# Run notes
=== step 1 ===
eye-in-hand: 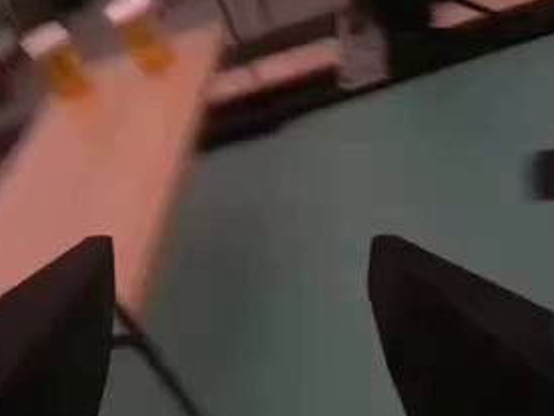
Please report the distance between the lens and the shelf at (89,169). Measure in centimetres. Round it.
The depth is 51 cm.
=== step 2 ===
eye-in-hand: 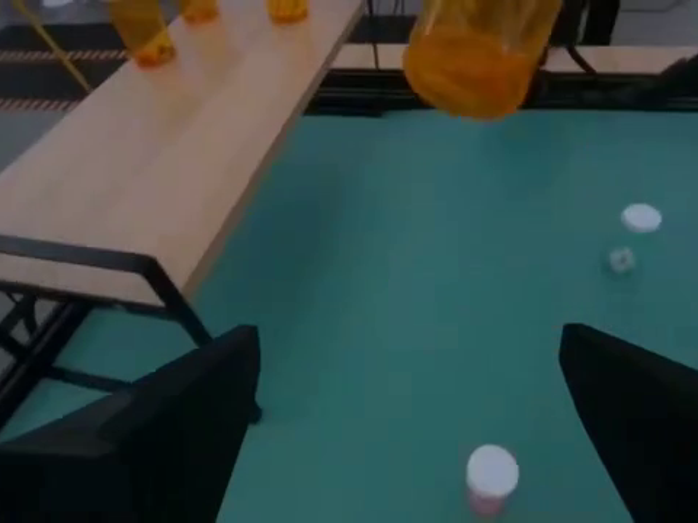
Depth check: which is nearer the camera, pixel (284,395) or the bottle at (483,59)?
Looks like the bottle at (483,59).
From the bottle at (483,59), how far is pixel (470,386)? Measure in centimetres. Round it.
It comes to 27 cm.
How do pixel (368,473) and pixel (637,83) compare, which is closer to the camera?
Pixel (368,473) is nearer the lens.
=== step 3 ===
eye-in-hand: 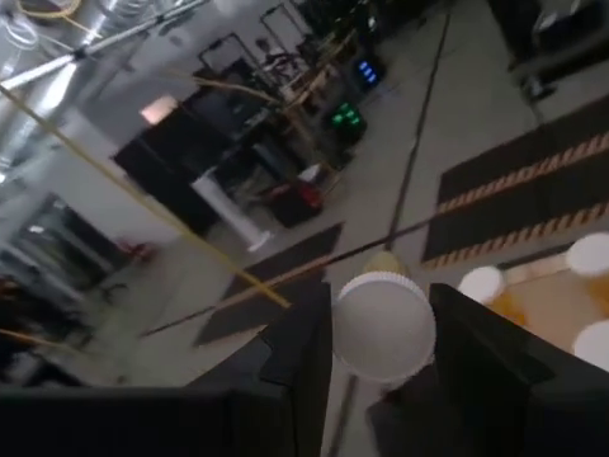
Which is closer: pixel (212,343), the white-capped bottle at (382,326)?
The white-capped bottle at (382,326) sits closer.
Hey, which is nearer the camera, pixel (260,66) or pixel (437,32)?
The closer one is pixel (260,66).
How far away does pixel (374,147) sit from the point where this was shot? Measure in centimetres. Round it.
Close to 423 cm.
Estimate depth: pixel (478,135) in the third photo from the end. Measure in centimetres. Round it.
I'd estimate 60 cm.
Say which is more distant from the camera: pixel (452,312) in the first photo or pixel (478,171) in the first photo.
The more distant is pixel (478,171) in the first photo.
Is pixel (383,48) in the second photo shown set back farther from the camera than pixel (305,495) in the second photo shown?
yes
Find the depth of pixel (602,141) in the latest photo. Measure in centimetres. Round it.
It's roughly 189 cm from the lens.
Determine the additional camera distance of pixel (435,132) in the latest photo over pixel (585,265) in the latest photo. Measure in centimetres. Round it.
Pixel (435,132) in the latest photo is farther by 314 cm.
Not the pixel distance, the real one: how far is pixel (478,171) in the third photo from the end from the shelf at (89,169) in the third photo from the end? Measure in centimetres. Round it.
roughly 32 cm
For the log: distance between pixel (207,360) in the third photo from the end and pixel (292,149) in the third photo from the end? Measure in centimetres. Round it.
Roughly 27 cm in a straight line.
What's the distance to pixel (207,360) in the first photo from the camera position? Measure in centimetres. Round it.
Roughly 52 cm from the viewpoint.
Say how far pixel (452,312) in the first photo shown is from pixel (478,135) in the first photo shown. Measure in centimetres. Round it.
I get 55 cm.
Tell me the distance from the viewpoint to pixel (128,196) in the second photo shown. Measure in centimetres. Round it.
It's 31 cm away.
